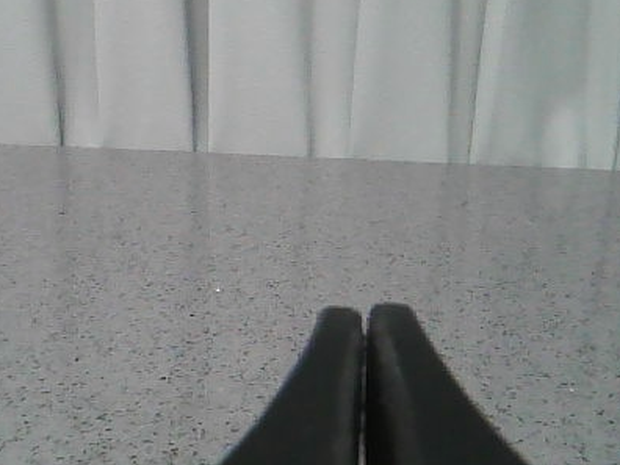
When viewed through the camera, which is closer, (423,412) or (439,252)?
(423,412)

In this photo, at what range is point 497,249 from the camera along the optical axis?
0.555m

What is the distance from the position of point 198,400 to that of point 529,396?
0.514 feet

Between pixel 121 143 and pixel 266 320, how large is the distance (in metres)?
0.392

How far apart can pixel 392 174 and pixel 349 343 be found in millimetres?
620

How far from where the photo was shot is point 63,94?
0.769 meters

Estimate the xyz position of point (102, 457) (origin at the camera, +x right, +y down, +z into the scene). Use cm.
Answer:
(-8.4, 9.1, 33.1)

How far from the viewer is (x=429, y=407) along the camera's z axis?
0.089 metres

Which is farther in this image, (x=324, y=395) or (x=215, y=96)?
(x=215, y=96)

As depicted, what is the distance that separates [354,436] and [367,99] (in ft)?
2.215

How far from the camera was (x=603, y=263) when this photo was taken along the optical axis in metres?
0.534

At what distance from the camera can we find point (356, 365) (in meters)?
0.099

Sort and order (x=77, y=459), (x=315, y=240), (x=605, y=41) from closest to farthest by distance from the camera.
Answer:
(x=77, y=459) < (x=315, y=240) < (x=605, y=41)

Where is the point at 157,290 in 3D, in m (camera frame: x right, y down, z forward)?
(-0.092, 0.035, 0.476)

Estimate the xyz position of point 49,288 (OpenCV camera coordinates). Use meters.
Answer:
(-0.157, 0.033, 0.477)

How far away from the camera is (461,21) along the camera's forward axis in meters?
0.729

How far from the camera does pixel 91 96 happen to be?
766 millimetres

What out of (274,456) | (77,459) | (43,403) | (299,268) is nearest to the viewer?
(274,456)

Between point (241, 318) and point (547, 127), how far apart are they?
0.442 meters

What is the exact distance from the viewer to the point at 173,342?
420 millimetres

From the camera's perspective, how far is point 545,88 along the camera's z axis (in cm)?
74.3

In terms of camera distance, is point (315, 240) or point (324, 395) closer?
point (324, 395)

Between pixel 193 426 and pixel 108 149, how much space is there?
0.472 m
